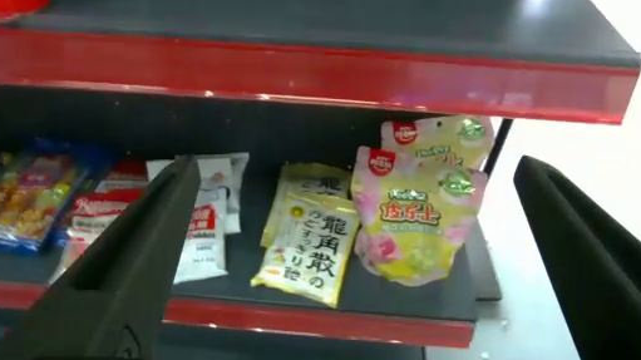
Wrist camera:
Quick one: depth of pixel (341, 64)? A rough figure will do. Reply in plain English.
Along the camera's viewing axis, pixel (341, 64) is 29 cm out.
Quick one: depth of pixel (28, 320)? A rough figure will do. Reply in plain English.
Along the camera's viewing axis, pixel (28, 320) is 7 cm out.
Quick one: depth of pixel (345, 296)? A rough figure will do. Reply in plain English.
Along the camera's viewing axis, pixel (345, 296) is 62 cm out.
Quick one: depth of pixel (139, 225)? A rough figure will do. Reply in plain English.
Along the camera's viewing axis, pixel (139, 225) is 10 cm out.
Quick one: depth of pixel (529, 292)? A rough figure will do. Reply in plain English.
Along the camera's viewing axis, pixel (529, 292) is 117 cm out.
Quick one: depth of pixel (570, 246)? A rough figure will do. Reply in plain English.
Along the camera's viewing axis, pixel (570, 246) is 10 cm out.
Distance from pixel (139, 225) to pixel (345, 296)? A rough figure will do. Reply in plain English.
Going straight from pixel (345, 296) to pixel (139, 225) covers 55 cm.
